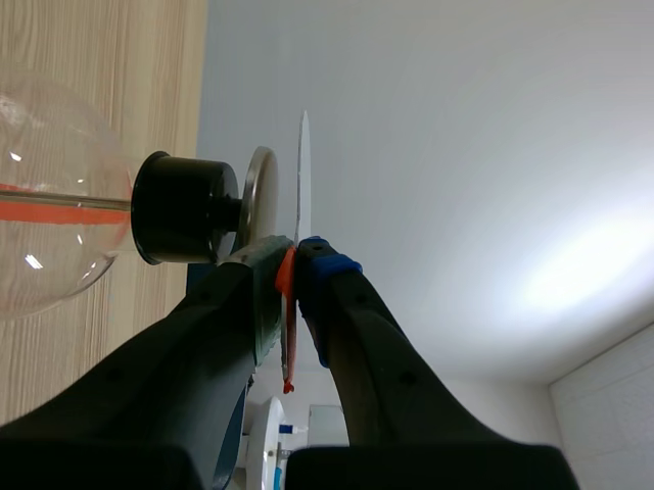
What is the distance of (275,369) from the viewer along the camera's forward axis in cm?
260.5

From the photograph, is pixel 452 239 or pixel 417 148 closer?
pixel 417 148

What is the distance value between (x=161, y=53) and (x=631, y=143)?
125.2 centimetres

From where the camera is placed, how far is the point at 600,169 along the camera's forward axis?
3.947 ft

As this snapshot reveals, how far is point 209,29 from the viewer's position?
88.0cm

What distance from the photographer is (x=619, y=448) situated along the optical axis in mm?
2061

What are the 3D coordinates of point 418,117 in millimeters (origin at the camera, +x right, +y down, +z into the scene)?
(230, -337, 1079)

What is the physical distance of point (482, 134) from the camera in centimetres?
111.4

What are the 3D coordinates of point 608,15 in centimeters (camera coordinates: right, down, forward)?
(59.9, -49.4, 85.8)

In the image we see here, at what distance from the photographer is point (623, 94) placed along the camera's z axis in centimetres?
100.3

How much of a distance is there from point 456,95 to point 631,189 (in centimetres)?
70.9

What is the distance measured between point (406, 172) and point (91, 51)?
103.7 cm

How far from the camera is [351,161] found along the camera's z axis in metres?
1.207

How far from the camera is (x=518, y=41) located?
0.908 m

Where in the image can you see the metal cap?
(261, 204)

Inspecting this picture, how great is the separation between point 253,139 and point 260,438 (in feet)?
5.388

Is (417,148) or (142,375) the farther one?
(417,148)

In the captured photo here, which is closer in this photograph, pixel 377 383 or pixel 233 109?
pixel 377 383
